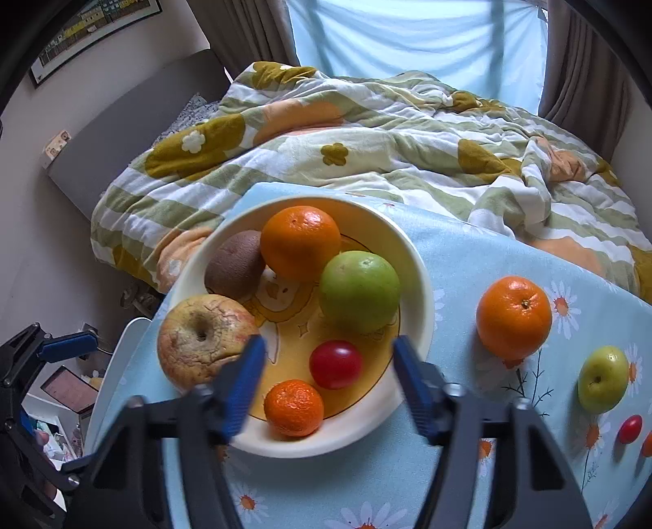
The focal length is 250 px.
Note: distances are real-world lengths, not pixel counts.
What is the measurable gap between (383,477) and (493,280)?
17.4cm

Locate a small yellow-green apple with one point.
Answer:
(603, 379)

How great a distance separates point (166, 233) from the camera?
0.558 m

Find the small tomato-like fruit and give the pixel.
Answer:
(335, 364)

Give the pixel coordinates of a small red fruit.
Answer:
(630, 428)

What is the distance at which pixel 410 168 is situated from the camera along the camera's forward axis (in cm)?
51.5

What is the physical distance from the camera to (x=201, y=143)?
23.42 inches

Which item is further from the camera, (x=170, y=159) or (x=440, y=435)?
(x=170, y=159)

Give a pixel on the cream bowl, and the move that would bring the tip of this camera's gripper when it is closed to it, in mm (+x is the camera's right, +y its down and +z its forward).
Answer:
(424, 293), offset (59, -27, 17)

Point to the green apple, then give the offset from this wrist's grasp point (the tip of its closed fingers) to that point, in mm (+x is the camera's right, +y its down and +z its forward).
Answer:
(360, 291), offset (17, -29, 10)

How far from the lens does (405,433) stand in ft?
0.448

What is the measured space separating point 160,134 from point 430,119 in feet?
3.593

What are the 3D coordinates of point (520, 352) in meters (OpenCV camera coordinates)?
(0.123, 0.047, 0.119)

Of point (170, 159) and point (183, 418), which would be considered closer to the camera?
point (183, 418)

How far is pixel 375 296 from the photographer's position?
140 mm

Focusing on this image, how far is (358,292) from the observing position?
0.457 ft

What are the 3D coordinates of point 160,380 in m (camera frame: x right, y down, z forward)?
(-0.156, 0.097, 0.182)

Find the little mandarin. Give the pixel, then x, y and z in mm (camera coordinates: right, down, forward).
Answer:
[294, 408], at (-18, 73, 125)

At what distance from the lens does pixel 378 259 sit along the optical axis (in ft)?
0.486

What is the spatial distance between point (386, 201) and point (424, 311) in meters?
0.152

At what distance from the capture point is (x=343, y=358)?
0.450ft

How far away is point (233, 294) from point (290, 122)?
624 millimetres
